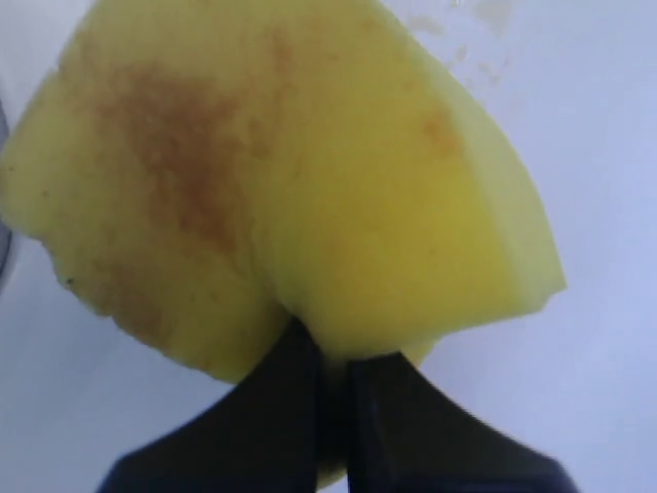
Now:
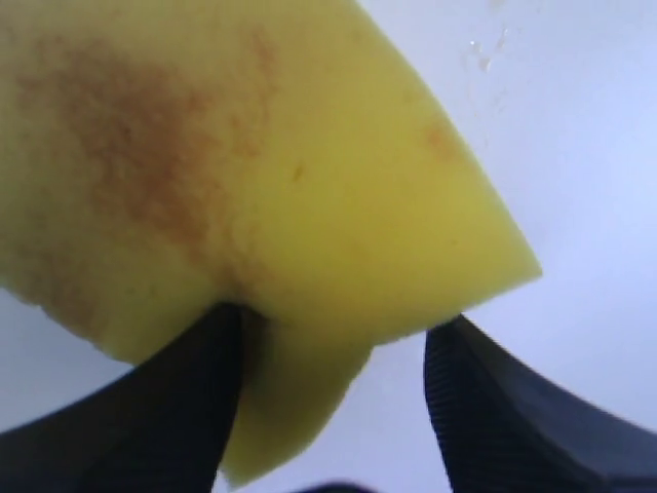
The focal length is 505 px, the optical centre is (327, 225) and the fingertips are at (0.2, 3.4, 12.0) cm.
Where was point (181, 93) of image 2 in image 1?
[214, 103]
